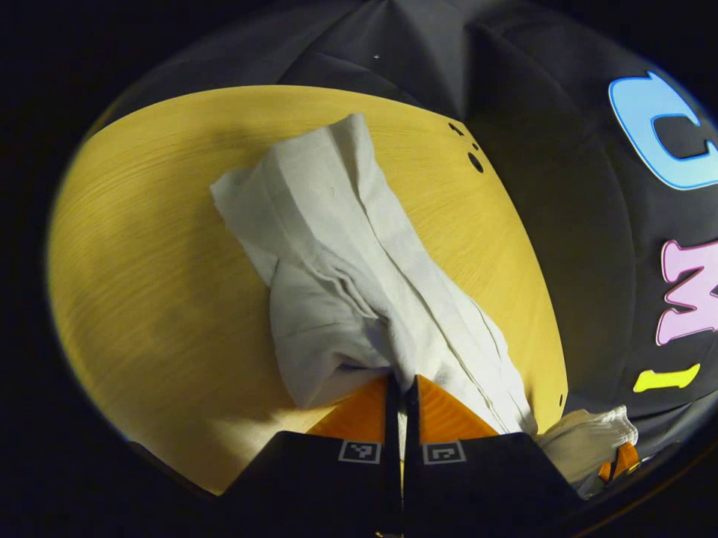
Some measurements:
1. what depth is the spot at x=488, y=363 at
193mm
2. Which is the far one, the spot at x=597, y=256 or the spot at x=404, y=268?
the spot at x=597, y=256
3. need distance the spot at x=404, y=268 to the spot at x=242, y=341
119mm
